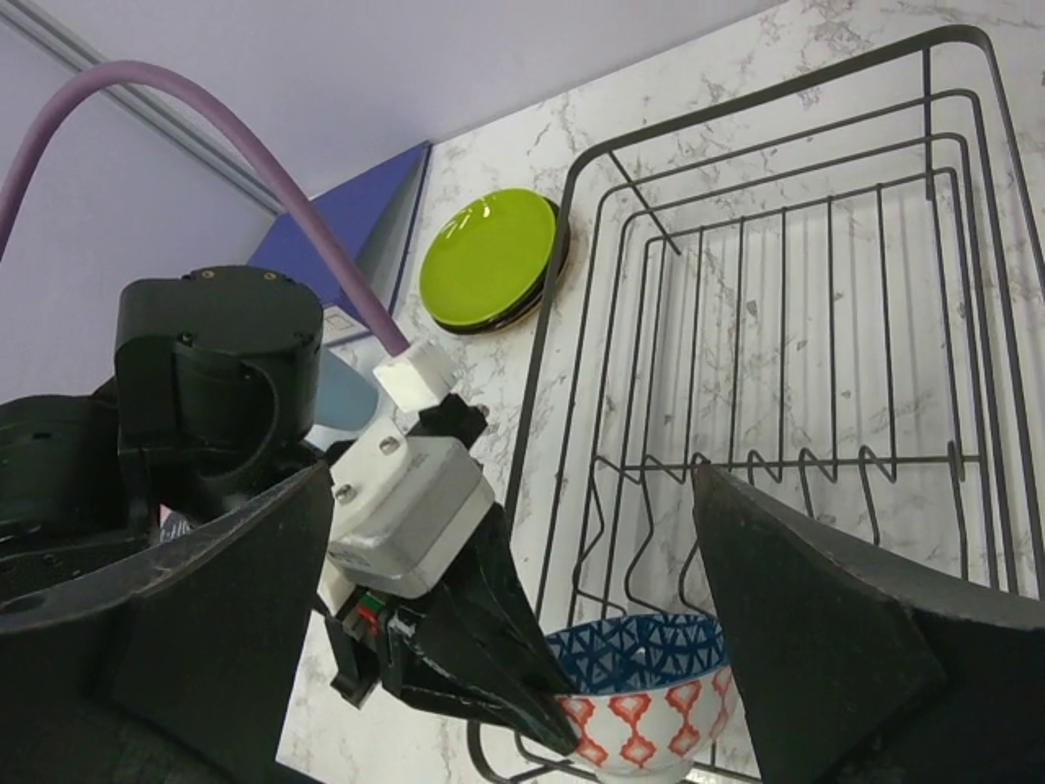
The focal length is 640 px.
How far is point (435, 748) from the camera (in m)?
0.46
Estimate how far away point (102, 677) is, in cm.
6.7
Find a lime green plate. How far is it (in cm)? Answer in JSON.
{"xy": [487, 257], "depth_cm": 62.0}
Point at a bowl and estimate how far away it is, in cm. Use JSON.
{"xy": [655, 698], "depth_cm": 26.4}
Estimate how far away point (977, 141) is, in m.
0.40
